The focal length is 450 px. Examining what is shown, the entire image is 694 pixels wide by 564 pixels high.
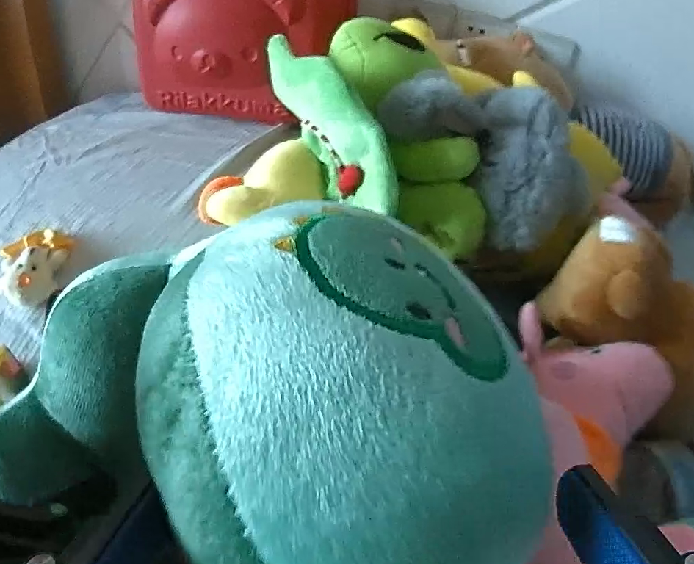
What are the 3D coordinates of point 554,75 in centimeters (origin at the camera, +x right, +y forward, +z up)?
(24.1, 46.1, 25.4)

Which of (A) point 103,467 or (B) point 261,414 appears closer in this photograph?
(B) point 261,414

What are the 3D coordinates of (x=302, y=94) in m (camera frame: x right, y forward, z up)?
(-0.029, 0.275, 0.122)

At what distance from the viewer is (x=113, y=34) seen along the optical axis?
0.645m

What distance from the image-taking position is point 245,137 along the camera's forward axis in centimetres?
56.2

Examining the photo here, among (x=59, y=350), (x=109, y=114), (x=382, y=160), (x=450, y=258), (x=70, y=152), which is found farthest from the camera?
(x=109, y=114)

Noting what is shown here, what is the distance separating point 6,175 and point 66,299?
543 mm

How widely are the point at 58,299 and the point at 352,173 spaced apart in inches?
7.65

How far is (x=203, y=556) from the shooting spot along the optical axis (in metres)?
0.072

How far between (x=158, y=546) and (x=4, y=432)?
0.426 ft

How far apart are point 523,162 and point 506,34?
0.388 m

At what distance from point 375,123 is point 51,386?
21.3 centimetres

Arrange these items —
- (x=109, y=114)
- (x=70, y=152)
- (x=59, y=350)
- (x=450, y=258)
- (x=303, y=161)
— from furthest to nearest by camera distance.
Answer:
(x=109, y=114) > (x=70, y=152) > (x=303, y=161) > (x=450, y=258) > (x=59, y=350)

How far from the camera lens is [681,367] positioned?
0.233 metres

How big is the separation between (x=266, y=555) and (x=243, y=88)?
562 millimetres

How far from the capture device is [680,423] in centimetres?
23.3

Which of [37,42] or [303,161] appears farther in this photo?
[37,42]

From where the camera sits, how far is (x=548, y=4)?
0.484 meters

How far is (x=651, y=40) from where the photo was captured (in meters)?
0.458

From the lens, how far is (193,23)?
469 millimetres

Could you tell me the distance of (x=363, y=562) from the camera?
67 millimetres

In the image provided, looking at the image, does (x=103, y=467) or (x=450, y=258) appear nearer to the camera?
(x=103, y=467)

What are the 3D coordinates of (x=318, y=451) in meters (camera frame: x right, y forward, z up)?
(-0.005, 0.074, -0.029)
